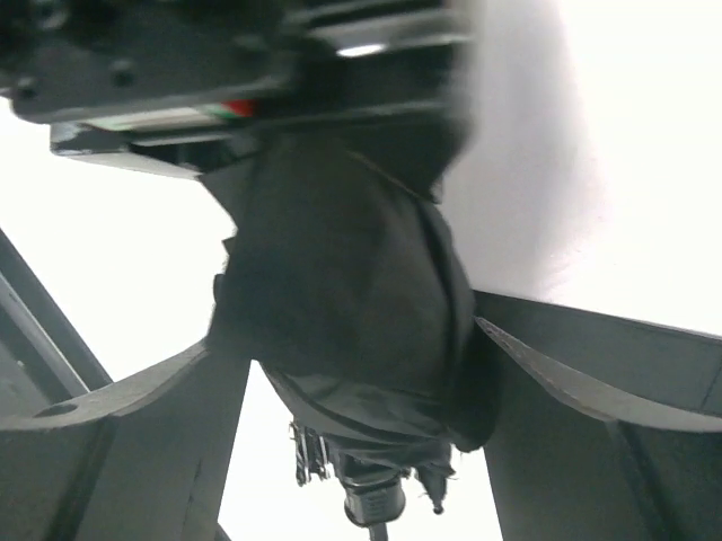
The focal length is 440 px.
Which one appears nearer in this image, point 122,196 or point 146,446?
point 146,446

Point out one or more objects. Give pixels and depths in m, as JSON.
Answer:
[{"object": "bunched canopy", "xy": [340, 293], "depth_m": 0.096}]

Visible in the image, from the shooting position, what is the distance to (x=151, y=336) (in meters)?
0.191

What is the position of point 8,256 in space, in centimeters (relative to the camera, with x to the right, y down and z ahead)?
(-15.4, -0.9, 19.0)

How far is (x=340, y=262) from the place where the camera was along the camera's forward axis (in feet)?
0.309

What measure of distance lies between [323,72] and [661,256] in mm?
137

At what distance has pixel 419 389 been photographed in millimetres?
108

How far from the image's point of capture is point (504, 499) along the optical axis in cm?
10.6

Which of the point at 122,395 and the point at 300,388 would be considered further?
the point at 300,388

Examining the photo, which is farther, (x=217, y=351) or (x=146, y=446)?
(x=217, y=351)

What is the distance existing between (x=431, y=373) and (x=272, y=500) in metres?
0.145

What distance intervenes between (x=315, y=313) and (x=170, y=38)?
0.190 feet

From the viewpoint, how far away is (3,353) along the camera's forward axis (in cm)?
20.8

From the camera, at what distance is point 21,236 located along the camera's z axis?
186mm

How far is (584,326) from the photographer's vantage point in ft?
0.517

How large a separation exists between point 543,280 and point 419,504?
0.116 m

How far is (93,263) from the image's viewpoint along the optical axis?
184mm

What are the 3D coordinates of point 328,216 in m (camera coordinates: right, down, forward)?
(-0.007, -0.012, 0.092)
